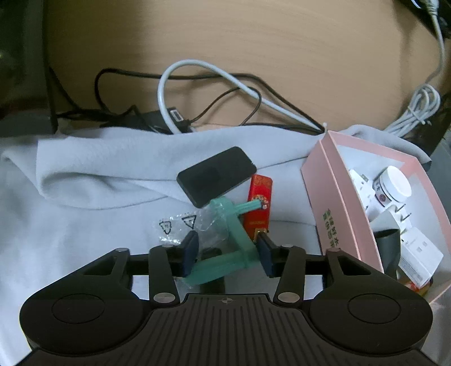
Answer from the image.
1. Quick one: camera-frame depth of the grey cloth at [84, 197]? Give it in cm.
From the viewpoint of this photo, the grey cloth at [84, 197] is 17 cm away.
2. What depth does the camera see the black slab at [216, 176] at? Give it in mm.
Seen from the camera, the black slab at [216, 176] lies at a depth of 208 mm.
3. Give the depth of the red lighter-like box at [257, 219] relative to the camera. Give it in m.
Looking through the camera, the red lighter-like box at [257, 219] is about 0.19 m away.
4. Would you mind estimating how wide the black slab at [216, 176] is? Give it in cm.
The black slab at [216, 176] is approximately 4 cm in width.
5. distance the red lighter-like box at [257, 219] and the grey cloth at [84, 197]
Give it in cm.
As the crow flies, the red lighter-like box at [257, 219] to the grey cloth at [84, 197] is 17 cm.
